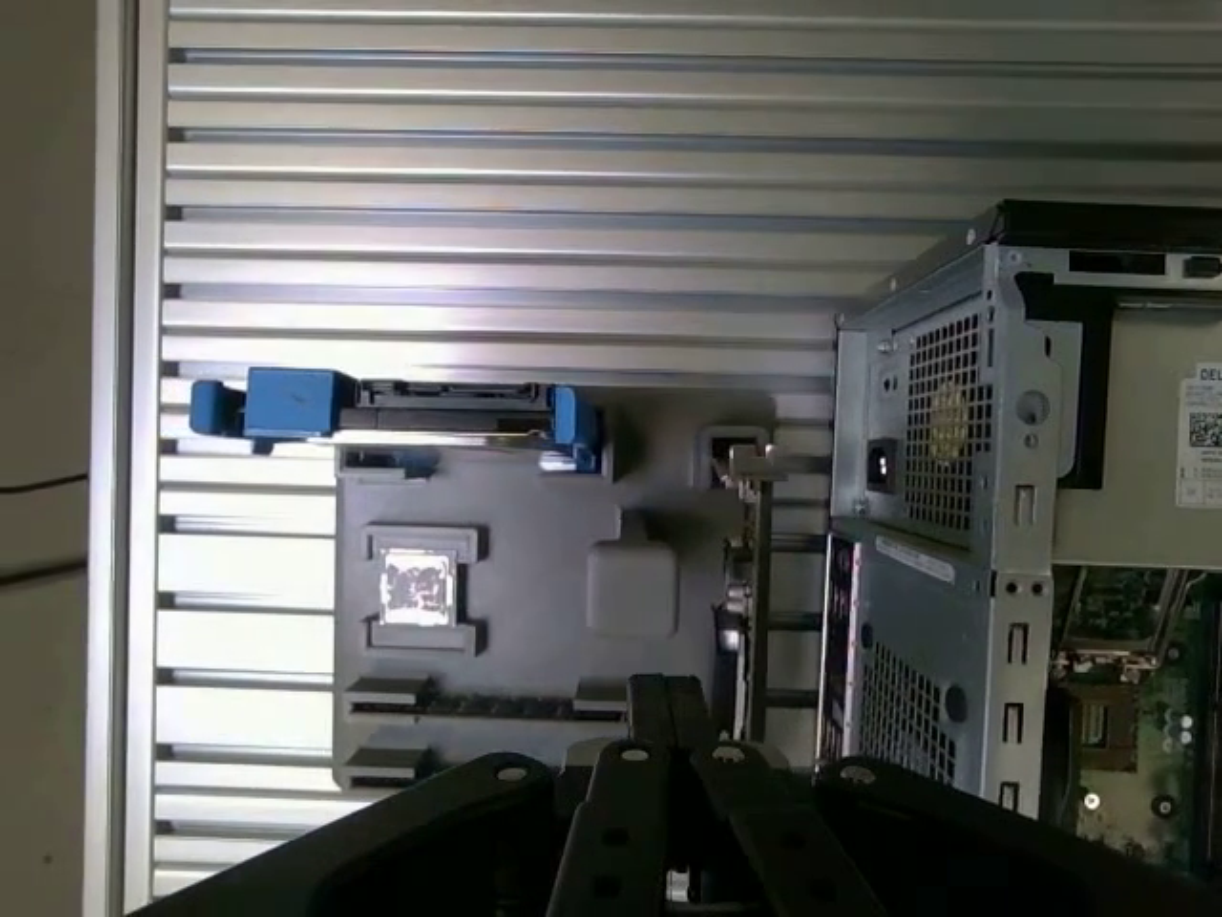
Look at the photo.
A gripper closing on the square silver processor chip at pixel <417, 587> needs an opening of about 4 cm.
From the viewpoint of this photo, the square silver processor chip at pixel <417, 587> is 36 cm away.
